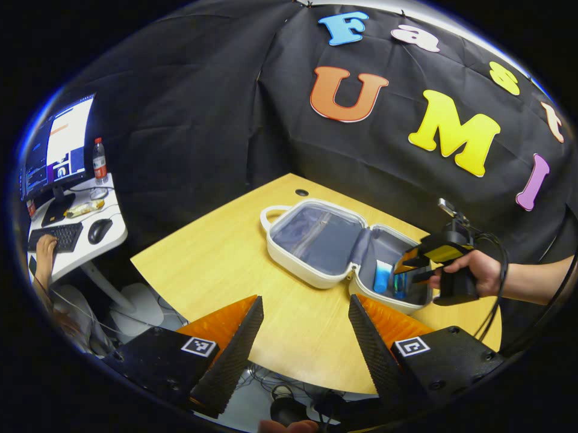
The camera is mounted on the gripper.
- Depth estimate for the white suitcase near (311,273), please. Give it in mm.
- 341 millimeters
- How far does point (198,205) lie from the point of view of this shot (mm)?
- 774 millimeters
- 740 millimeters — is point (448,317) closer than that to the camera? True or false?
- True
